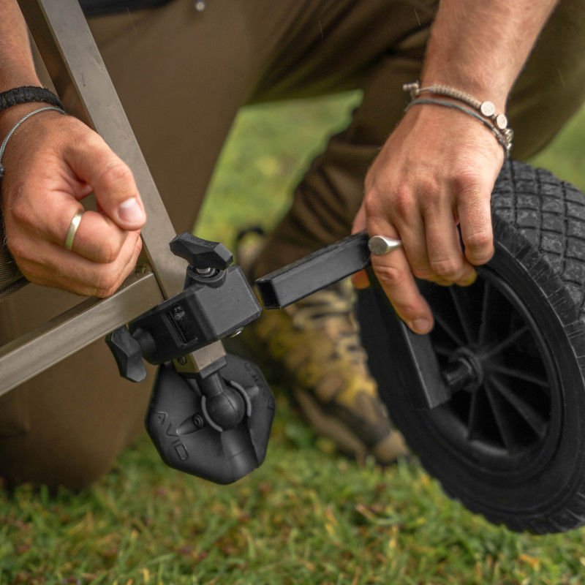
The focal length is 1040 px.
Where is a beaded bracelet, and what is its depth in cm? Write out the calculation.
Location: (468, 100)
Endpoints: (404, 84), (513, 132)
Size in the image = sqrt((513 - 404)**2 + (132 - 84)**2) = 119 px
Actual size ~ 7.3 cm
Depth = focal length * actual size / size in the image = 1040 * 7.3 / 119 = 63.8 cm
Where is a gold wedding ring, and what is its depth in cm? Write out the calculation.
Location: (72, 229)
Endpoints: (66, 248), (79, 211)
Size in the image = sqrt((79 - 66)**2 + (248 - 211)**2) = 39 px
Actual size ~ 2.0 cm
Depth = focal length * actual size / size in the image = 1040 * 2.0 / 39 = 53.3 cm
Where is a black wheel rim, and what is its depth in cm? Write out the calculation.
Location: (493, 376)
Endpoints: (472, 285), (523, 475)
Size in the image = sqrt((523 - 472)**2 + (475 - 285)**2) = 197 px
Actual size ~ 12.9 cm
Depth = focal length * actual size / size in the image = 1040 * 12.9 / 197 = 68.1 cm
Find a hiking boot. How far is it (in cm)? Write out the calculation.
Location: (323, 368)
Endpoints: (244, 245), (387, 462)
Size in the image = sqrt((387 - 244)**2 + (462 - 245)**2) = 260 px
Actual size ~ 23.4 cm
Depth = focal length * actual size / size in the image = 1040 * 23.4 / 260 = 93.6 cm
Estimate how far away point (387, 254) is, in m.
0.64
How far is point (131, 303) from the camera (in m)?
0.59
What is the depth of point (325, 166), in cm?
91.0
